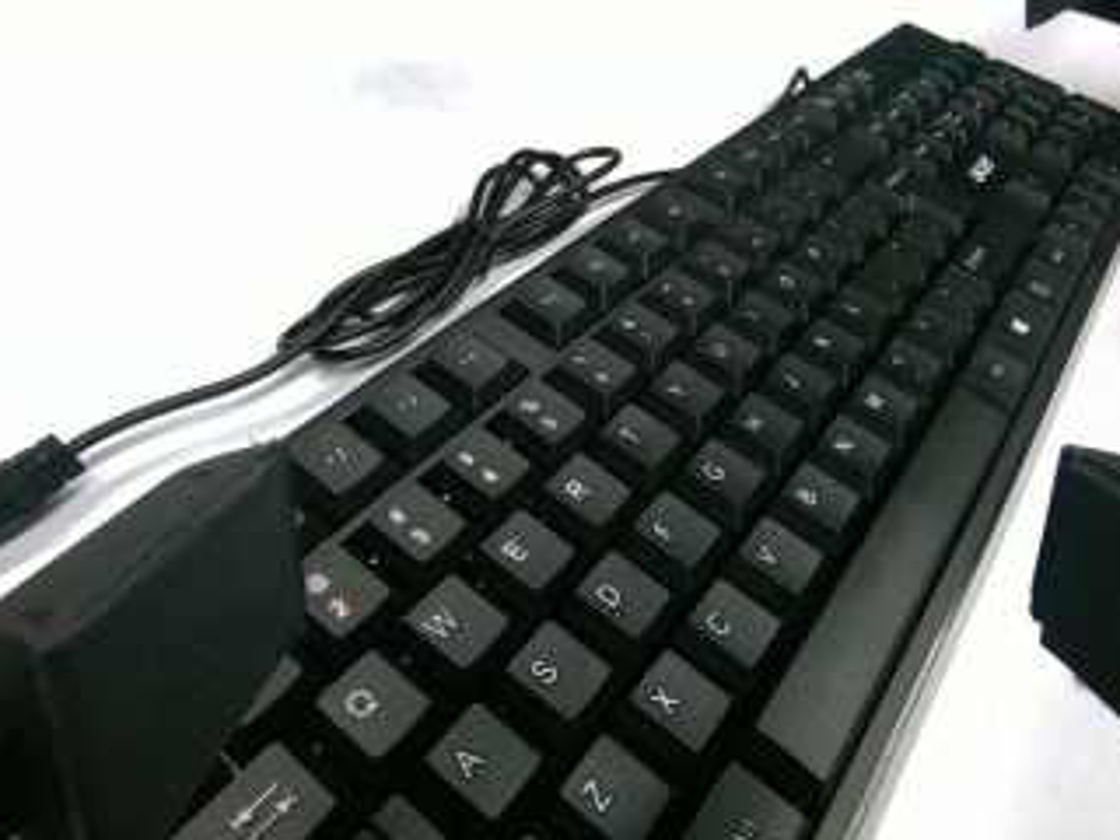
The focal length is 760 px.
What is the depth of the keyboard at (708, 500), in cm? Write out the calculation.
Physical span ~ 13.1 cm
Endpoints: (398, 360), (953, 611)
Span in the image = sqrt((953 - 398)**2 + (611 - 360)**2) = 609 px
Distance = focal length * physical span / span in the image = 760 * 13.1 / 609 = 16.3 cm
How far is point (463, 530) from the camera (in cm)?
14.5
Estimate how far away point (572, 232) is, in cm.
24.6
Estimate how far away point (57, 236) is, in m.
0.21
